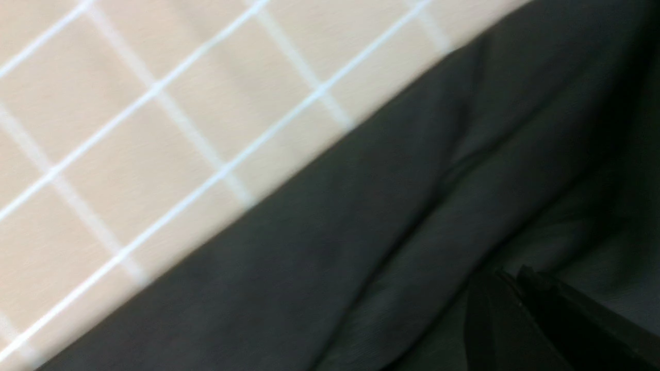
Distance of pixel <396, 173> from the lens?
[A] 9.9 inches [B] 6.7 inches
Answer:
[B] 6.7 inches
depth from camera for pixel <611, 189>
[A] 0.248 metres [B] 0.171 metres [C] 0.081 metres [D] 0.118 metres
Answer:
[B] 0.171 metres
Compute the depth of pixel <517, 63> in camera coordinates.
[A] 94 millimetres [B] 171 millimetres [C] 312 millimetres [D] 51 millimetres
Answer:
[B] 171 millimetres
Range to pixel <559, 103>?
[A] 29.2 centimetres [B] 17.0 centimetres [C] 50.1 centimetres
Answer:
[B] 17.0 centimetres
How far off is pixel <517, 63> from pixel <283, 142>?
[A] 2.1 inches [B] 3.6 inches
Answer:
[B] 3.6 inches
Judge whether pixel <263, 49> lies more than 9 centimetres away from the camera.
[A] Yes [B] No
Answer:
[A] Yes
